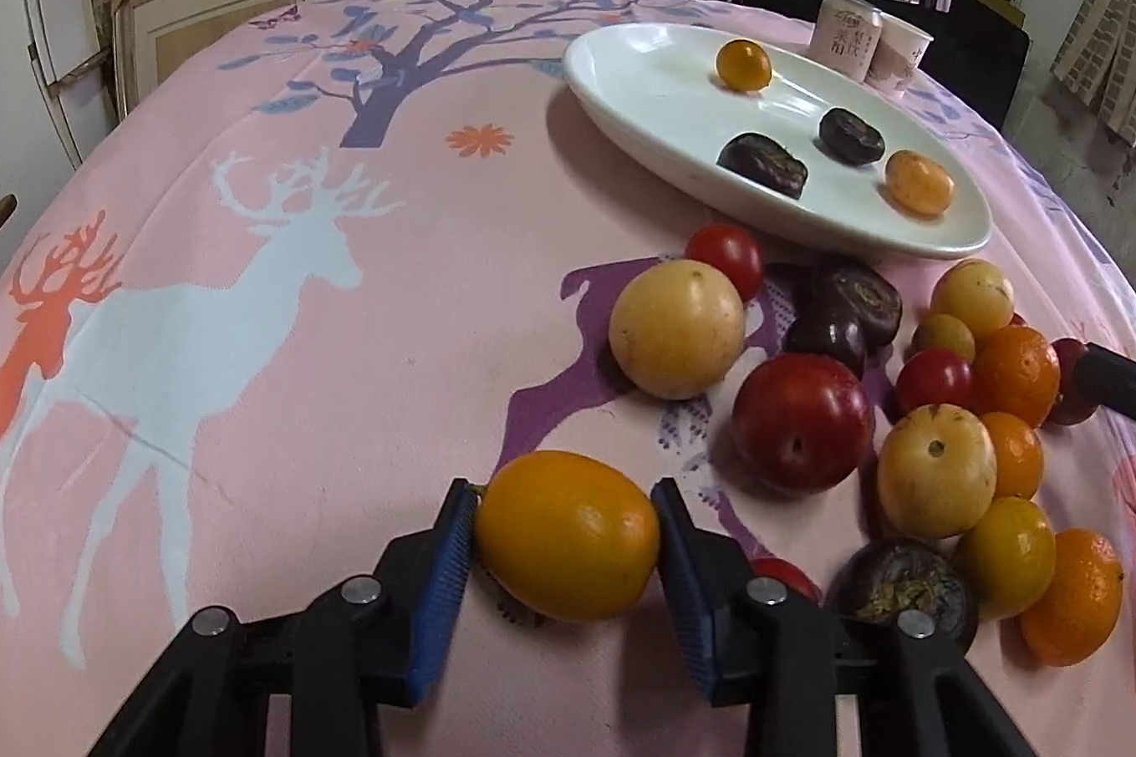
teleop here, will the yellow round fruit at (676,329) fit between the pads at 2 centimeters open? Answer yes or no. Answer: no
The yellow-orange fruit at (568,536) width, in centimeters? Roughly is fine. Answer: 4 centimeters
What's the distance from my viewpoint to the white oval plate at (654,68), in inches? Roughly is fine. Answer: 11 inches
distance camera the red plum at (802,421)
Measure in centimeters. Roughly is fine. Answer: 12 centimeters
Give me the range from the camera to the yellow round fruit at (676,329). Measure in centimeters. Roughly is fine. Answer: 13 centimeters
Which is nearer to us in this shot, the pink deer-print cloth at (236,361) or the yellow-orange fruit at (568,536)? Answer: the yellow-orange fruit
